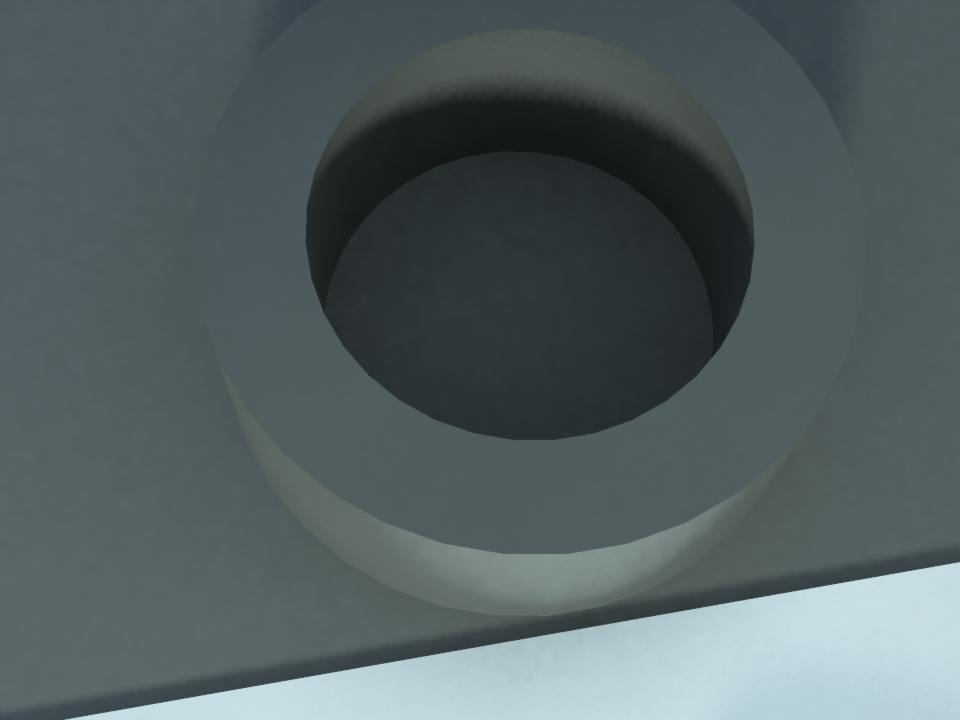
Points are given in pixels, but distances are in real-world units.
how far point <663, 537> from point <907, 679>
6.6 centimetres

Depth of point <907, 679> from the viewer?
32.2 centimetres

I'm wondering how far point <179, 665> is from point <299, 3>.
13.9 centimetres

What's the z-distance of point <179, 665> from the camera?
32.1 centimetres

